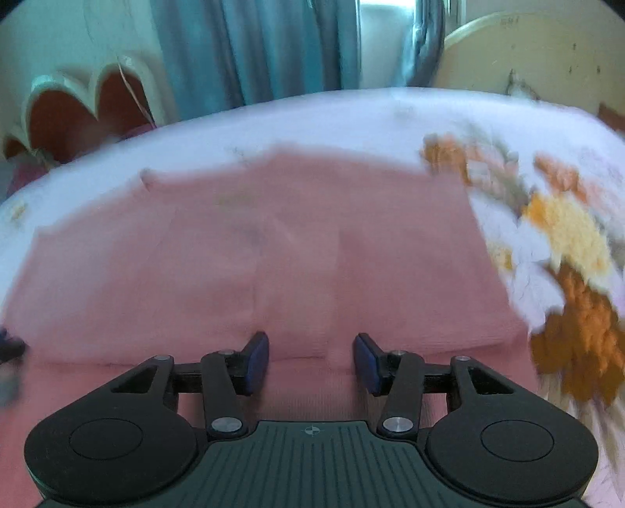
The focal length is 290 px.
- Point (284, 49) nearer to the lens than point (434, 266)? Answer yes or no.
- no
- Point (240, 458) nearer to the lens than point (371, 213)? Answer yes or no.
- yes
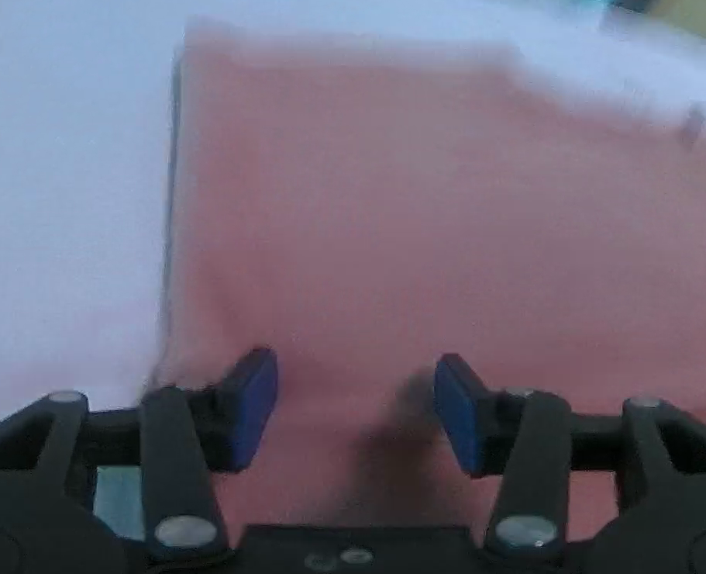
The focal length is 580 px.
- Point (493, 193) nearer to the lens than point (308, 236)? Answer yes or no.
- no
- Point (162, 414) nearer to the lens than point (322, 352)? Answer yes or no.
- yes
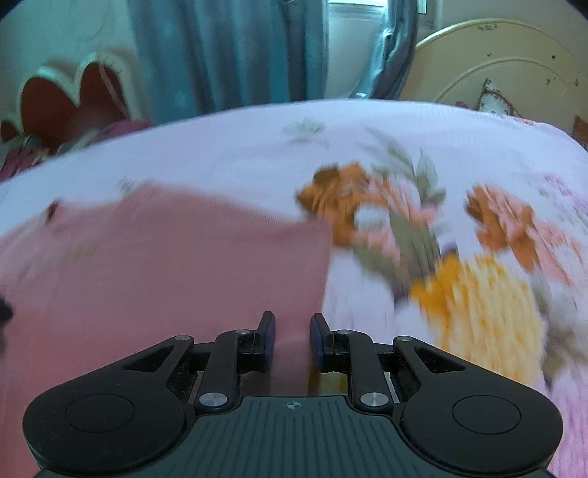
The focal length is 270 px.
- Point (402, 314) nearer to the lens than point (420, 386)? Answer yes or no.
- no
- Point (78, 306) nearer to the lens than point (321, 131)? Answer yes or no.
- yes
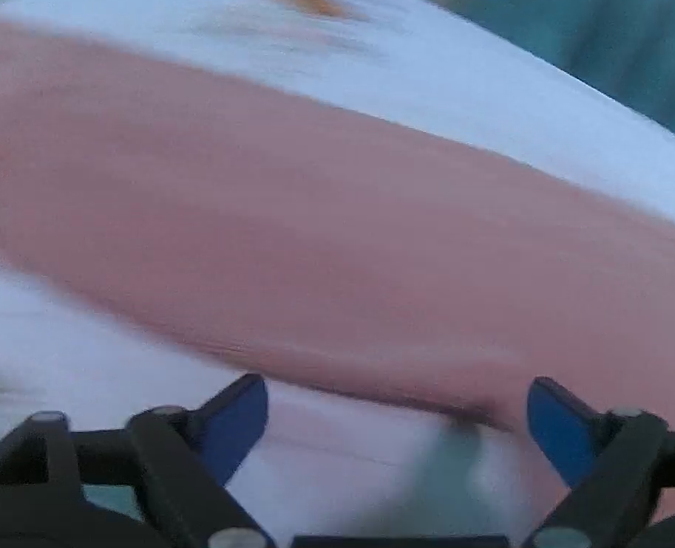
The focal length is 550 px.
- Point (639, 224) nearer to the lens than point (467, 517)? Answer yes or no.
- no
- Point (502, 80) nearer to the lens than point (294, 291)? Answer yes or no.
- no
